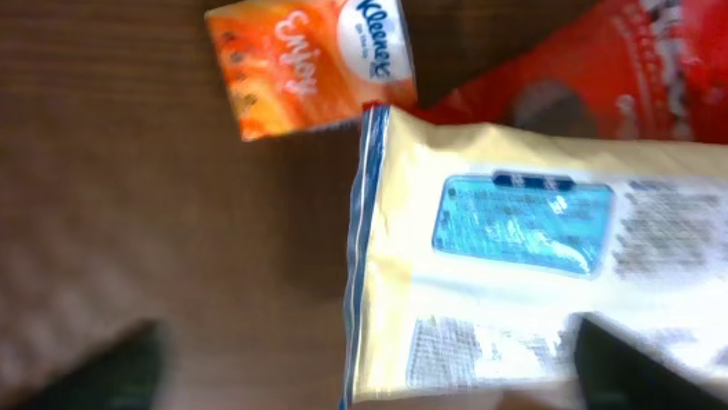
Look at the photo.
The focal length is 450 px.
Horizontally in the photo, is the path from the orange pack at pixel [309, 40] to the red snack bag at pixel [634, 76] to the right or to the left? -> Right
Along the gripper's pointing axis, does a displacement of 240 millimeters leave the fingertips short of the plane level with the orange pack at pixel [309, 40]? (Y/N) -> N
